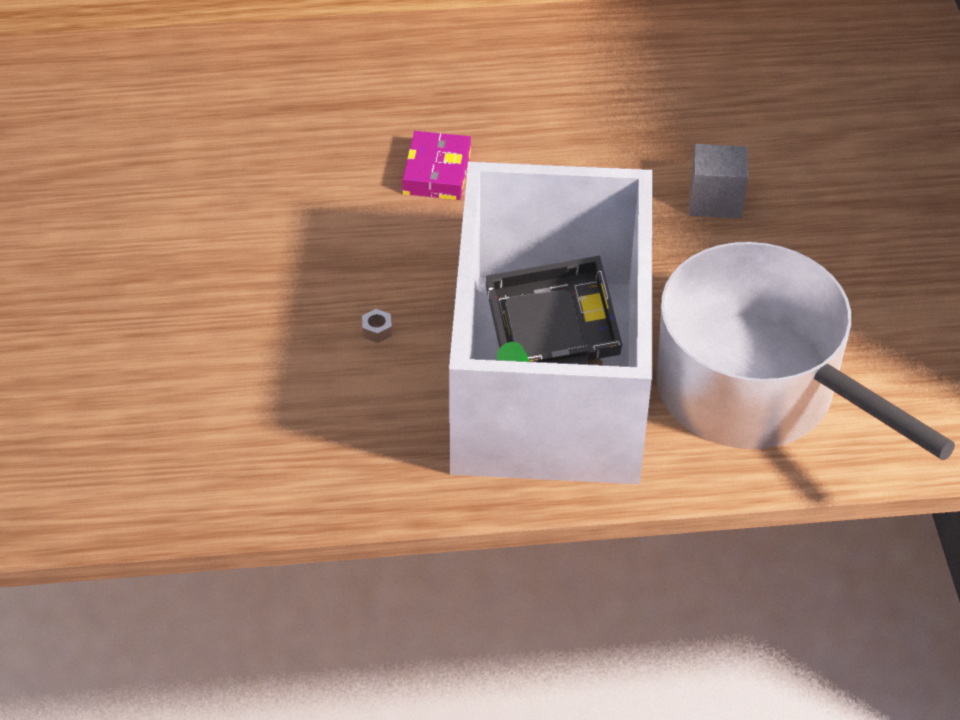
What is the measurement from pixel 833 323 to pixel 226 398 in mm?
665

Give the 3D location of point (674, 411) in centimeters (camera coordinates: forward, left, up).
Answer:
(212.6, -21.0, -5.6)

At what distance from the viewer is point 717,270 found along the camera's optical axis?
2.169 metres

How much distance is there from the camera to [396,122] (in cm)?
244.3

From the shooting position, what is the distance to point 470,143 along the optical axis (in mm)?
2396

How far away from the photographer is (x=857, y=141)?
242.6 cm

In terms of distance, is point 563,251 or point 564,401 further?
point 563,251

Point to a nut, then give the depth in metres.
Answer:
(374,320), 2.214 metres

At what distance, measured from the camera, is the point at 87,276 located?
2266mm

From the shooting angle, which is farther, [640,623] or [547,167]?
[640,623]

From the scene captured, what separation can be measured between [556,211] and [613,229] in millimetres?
69

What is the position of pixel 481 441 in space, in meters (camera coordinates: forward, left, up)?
(2.034, -0.002, -0.084)

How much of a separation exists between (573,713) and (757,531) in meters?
0.411

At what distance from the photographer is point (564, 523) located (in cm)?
203.8

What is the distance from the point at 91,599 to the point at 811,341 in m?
1.138

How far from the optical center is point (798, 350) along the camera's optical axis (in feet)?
7.194

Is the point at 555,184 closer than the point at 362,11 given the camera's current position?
Yes

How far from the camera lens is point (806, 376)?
202.7cm
